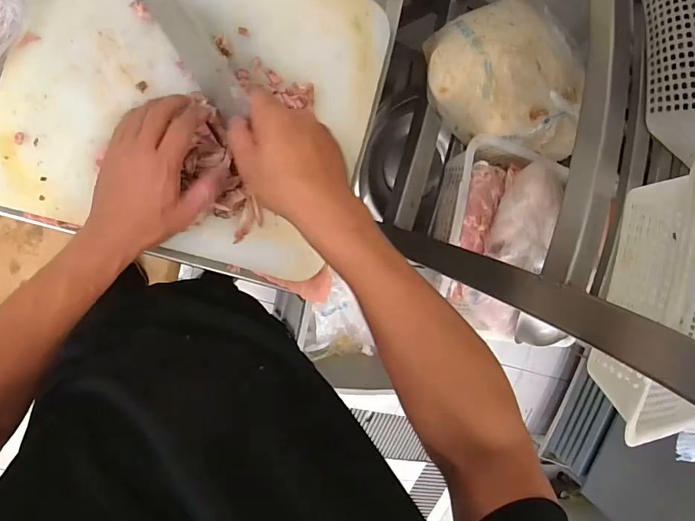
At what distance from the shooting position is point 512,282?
0.467m

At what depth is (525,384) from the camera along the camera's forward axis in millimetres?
2037

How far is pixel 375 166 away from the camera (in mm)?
1003

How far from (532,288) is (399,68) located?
33.52 inches

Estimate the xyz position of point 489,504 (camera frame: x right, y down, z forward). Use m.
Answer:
(0.107, 0.157, 0.265)

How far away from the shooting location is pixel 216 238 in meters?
0.467

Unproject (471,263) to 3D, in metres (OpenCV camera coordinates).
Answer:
(0.153, 0.002, 0.540)

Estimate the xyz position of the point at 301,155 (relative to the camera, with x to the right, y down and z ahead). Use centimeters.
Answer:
(-3.2, -7.8, 33.2)

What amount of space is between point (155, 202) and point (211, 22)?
0.712ft

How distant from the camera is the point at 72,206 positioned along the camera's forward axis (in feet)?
1.297

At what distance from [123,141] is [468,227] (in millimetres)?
487

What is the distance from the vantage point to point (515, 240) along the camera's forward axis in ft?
2.097

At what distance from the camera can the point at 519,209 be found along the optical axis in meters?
0.628

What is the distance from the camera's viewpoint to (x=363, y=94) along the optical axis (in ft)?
1.600

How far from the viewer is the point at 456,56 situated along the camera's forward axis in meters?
0.635
